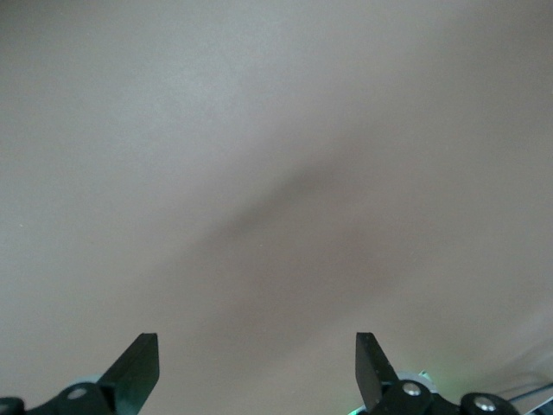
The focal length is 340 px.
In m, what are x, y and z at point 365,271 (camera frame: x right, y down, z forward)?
(0.150, 0.105, 0.577)

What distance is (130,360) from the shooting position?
124 millimetres

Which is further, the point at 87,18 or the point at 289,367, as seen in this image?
the point at 289,367

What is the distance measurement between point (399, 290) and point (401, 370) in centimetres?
17.6

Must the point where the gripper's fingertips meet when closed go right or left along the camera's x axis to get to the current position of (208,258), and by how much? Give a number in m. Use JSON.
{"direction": "left", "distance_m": 0.103}

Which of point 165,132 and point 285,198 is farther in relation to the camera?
point 285,198

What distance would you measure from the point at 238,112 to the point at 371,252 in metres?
0.314

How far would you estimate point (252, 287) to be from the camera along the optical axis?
562mm

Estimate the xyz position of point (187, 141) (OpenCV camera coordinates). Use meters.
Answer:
(-0.132, -0.101, 0.484)

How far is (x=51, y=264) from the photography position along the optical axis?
51.2 centimetres

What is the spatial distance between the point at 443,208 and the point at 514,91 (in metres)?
0.208

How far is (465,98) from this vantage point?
0.511 meters

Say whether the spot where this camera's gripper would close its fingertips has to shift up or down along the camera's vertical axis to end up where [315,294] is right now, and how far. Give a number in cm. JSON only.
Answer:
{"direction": "down", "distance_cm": 8.1}

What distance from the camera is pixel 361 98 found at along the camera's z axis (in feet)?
1.618

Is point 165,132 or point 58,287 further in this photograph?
point 58,287

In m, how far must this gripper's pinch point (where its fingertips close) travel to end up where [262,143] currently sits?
0.373

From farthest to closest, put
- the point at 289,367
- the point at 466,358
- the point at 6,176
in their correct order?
the point at 466,358, the point at 289,367, the point at 6,176

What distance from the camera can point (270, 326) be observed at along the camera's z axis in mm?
585

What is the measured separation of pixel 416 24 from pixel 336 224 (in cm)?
31.4

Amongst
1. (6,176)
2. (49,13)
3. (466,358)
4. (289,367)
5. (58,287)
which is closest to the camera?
(49,13)

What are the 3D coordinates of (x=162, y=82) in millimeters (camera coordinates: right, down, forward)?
(-161, -177, 457)

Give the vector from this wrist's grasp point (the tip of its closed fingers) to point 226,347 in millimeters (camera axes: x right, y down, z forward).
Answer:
(-82, 178, 423)

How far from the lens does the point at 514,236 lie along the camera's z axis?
1.939ft

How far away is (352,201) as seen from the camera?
539 millimetres

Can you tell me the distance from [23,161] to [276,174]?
1.171ft

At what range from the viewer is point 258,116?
1.597ft

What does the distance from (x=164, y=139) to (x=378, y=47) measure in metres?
0.333
